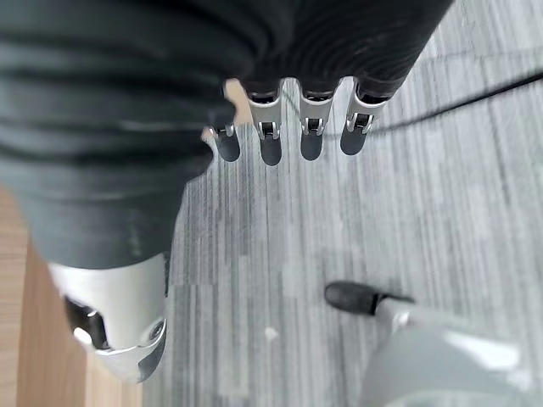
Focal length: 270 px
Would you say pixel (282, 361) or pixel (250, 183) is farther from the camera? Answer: pixel (250, 183)
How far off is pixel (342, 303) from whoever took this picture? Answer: 57.8 cm
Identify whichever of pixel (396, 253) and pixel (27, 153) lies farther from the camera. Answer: pixel (396, 253)
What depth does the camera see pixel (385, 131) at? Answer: 62.2 cm
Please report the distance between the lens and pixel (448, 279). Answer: 54.4 cm
